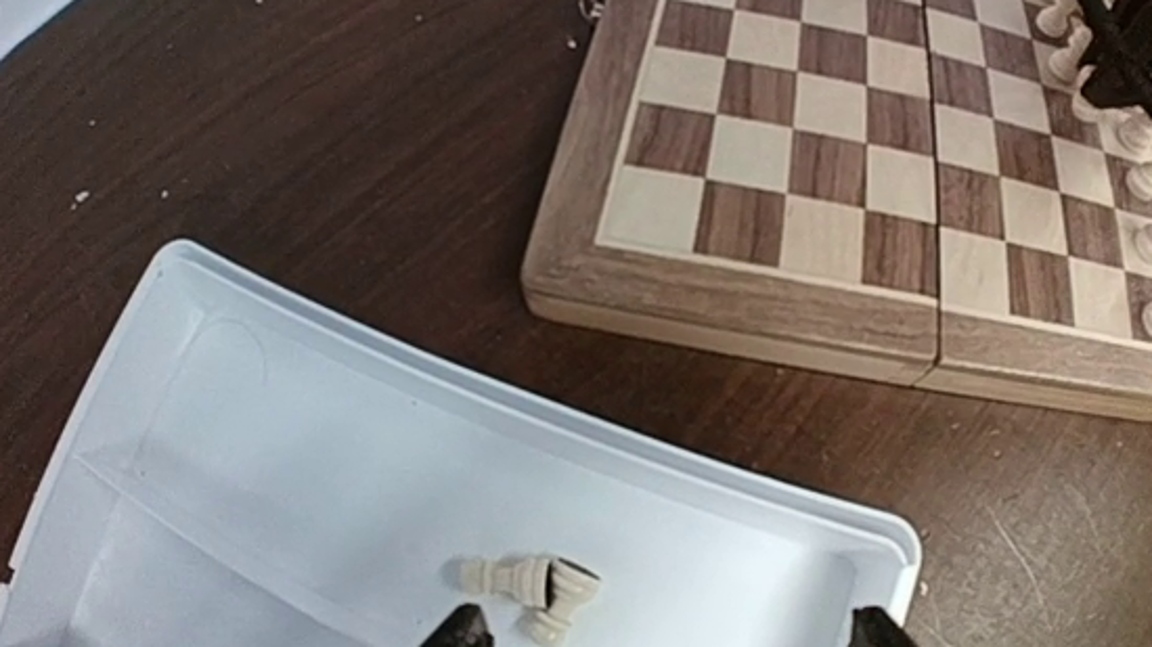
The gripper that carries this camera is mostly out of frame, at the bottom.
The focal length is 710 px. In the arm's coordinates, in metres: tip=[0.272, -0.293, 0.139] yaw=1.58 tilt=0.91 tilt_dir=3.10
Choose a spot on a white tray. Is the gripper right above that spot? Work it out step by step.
White tray: at (292, 449)
Where the gripper would land: (646, 631)
Offset right in the image ≈ -0.125 m
Offset up in the image ≈ 0.052 m
Image right, in the arm's axes = (cos(yaw), sin(yaw)) = (cos(1.58), sin(1.58)) = (-0.009, 1.000)
Image up, in the arm's axes = (-sin(yaw), cos(yaw)) = (-1.000, -0.009)
Move = offset right * image right + offset up * image up = -0.125 * (-0.009, 1.000) + 0.052 * (-1.000, -0.009) = (-0.051, -0.125) m
New position = tip + move = (0.272, -0.293) + (-0.051, -0.125) = (0.221, -0.418) m
Distance to move = sqrt((-0.051)^2 + (-0.125)^2) = 0.135 m
Lined up (within 0.02 m)? 0.135 >= 0.02, so no
